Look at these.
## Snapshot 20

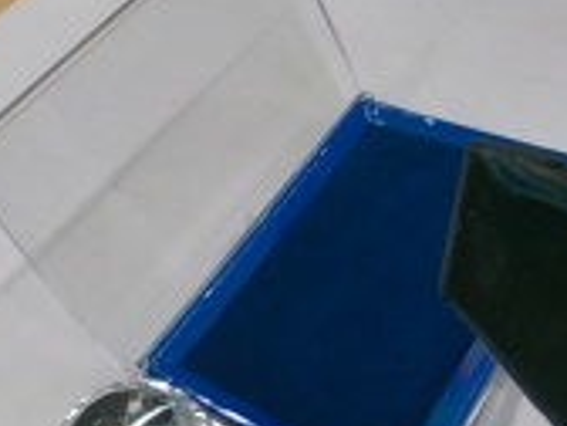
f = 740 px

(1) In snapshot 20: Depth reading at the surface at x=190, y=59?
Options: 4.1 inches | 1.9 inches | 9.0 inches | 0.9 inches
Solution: 9.0 inches
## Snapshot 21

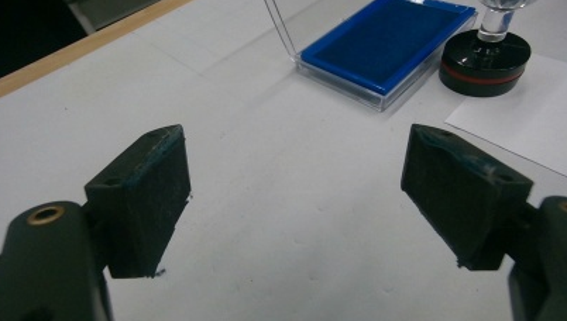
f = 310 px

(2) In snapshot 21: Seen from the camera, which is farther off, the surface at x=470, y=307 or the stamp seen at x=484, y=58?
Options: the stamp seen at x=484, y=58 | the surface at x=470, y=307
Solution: the stamp seen at x=484, y=58
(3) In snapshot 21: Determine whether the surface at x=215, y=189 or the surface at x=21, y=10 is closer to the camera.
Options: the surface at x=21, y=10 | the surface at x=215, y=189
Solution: the surface at x=215, y=189
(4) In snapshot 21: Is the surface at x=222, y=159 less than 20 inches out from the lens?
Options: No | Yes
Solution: Yes
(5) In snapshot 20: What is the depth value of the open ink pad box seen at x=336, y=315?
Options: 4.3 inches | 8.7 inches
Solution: 8.7 inches
